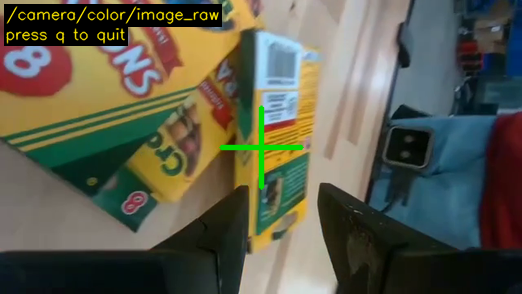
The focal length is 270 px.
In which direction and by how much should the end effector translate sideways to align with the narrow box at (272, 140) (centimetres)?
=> left 0.5 centimeters
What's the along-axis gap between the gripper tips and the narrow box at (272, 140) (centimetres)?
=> about 3.9 centimeters
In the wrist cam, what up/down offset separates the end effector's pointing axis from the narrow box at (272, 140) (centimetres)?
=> up 1.2 centimeters
